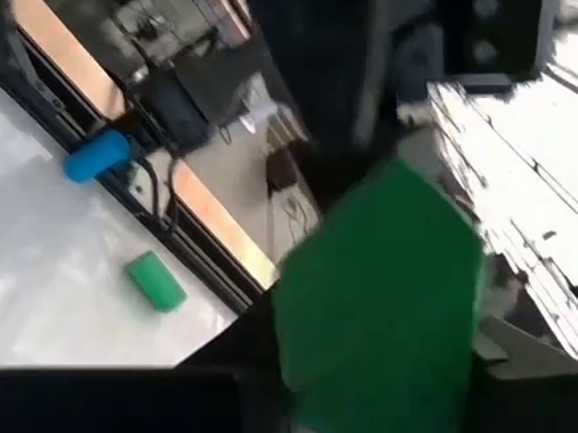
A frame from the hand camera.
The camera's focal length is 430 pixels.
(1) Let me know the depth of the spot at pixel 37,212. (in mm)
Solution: Depth: 379 mm.
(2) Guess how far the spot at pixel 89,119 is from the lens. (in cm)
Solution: 47.5 cm, roughly.
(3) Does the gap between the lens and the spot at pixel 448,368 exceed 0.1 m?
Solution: no
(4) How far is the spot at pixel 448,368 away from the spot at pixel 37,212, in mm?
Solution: It's about 402 mm.
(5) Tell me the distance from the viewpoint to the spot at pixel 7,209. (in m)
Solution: Looks like 0.353 m.
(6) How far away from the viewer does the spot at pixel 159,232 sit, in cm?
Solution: Roughly 51.3 cm from the viewpoint.
